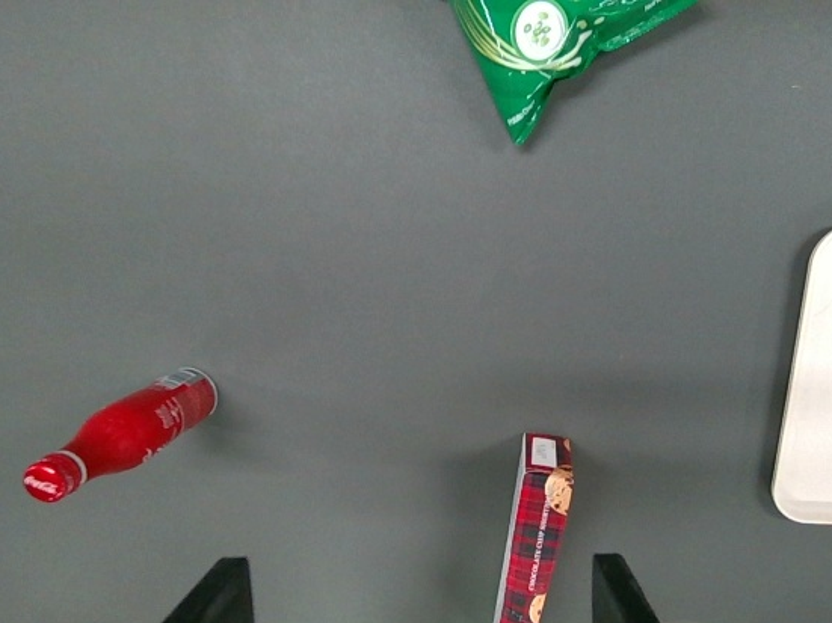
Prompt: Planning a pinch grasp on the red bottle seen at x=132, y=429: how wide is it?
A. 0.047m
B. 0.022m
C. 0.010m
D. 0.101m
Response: A

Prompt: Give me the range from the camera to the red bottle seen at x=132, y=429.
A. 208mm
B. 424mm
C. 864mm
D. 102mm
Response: B

